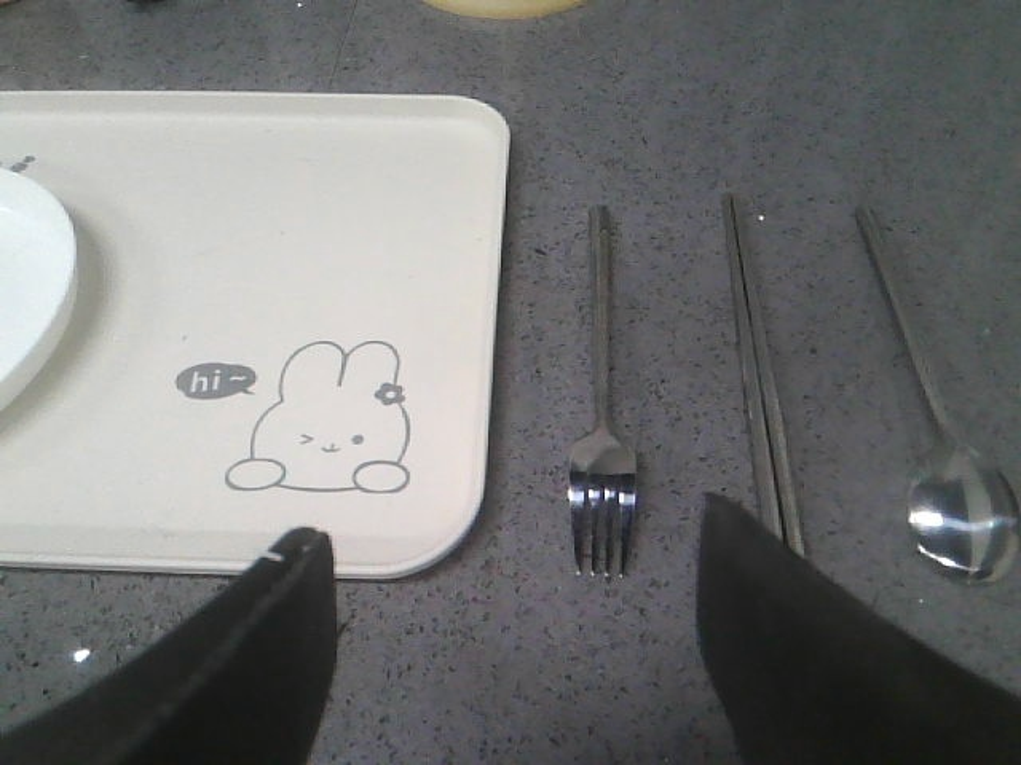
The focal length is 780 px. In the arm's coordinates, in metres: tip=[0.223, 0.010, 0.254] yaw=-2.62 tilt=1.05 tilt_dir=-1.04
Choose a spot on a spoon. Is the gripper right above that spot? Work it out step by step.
Spoon: pixel (959, 510)
Where the gripper would land: below the image
Error right in the image ≈ 0.148 m
Error up in the image ≈ 0.085 m
Image right, in the arm's axes = (cos(yaw), sin(yaw)) = (cos(-2.62), sin(-2.62)) = (-0.867, -0.498)
Image up, in the arm's axes = (-sin(yaw), cos(yaw)) = (0.498, -0.867)
Move = error right * image right + error up * image up = 0.148 * (-0.867, -0.498) + 0.085 * (0.498, -0.867) = (-0.086, -0.147) m
Target = tip + move = (0.223, 0.010) + (-0.086, -0.147) = (0.137, -0.137) m
Distance to move = sqrt((-0.086)^2 + (-0.147)^2) = 0.170 m
Lined up (within 0.02 m)? 0.170 >= 0.02, so no
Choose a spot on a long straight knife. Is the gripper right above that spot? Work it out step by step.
Long straight knife: pixel (758, 384)
Where the gripper would land: below the image
Error right in the image ≈ 0.091 m
Error up in the image ≈ 0.140 m
Image right, in the arm's axes = (cos(yaw), sin(yaw)) = (cos(-2.62), sin(-2.62)) = (-0.867, -0.498)
Image up, in the arm's axes = (-sin(yaw), cos(yaw)) = (0.498, -0.867)
Move = error right * image right + error up * image up = 0.091 * (-0.867, -0.498) + 0.140 * (0.498, -0.867) = (-0.009, -0.167) m
Target = tip + move = (0.223, 0.010) + (-0.009, -0.167) = (0.214, -0.157) m
Distance to move = sqrt((-0.009)^2 + (-0.167)^2) = 0.167 m
Lined up (within 0.02 m)? 0.167 >= 0.02, so no
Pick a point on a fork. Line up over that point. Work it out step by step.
Fork: pixel (600, 432)
Where the gripper would land: below the image
Error right in the image ≈ 0.028 m
Error up in the image ≈ 0.120 m
Image right, in the arm's axes = (cos(yaw), sin(yaw)) = (cos(-2.62), sin(-2.62)) = (-0.867, -0.498)
Image up, in the arm's axes = (-sin(yaw), cos(yaw)) = (0.498, -0.867)
Move = error right * image right + error up * image up = 0.028 * (-0.867, -0.498) + 0.120 * (0.498, -0.867) = (0.035, -0.118) m
Target = tip + move = (0.223, 0.010) + (0.035, -0.118) = (0.258, -0.108) m
Distance to move = sqrt(0.035^2 + (-0.118)^2) = 0.123 m
Lined up already (within 0.02 m)? 0.123 >= 0.02, so no
